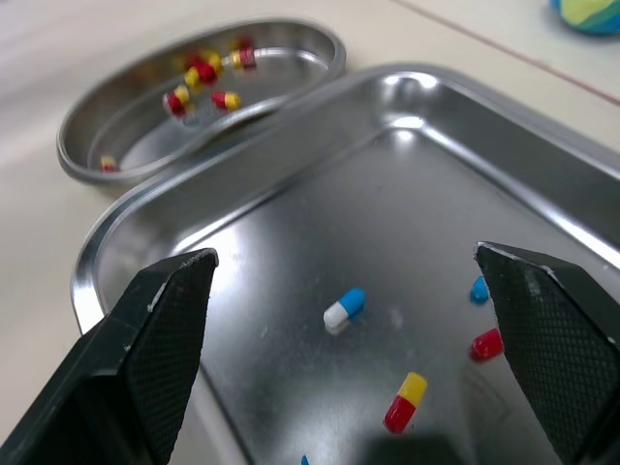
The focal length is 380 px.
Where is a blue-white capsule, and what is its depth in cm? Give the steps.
Location: (336, 317)
Opposite edges: (326, 327), (365, 293)
Size in the image = √((365 − 326)² + (327 − 293)²) = 52 px
Real size ≈ 2.1 cm
Distance from the camera = focal length × real size ÷ size in the image = 380 × 2.1 ÷ 52 = 15.3 cm
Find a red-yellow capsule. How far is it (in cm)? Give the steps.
Location: (401, 411)
Opposite edges: (390, 431), (420, 376)
Size in the image = √((420 − 390)² + (431 − 376)²) = 63 px
Real size ≈ 2.2 cm
Distance from the camera = focal length × real size ÷ size in the image = 380 × 2.2 ÷ 63 = 13.3 cm
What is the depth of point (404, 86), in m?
0.21
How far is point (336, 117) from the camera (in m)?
0.21
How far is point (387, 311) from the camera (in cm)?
15.5
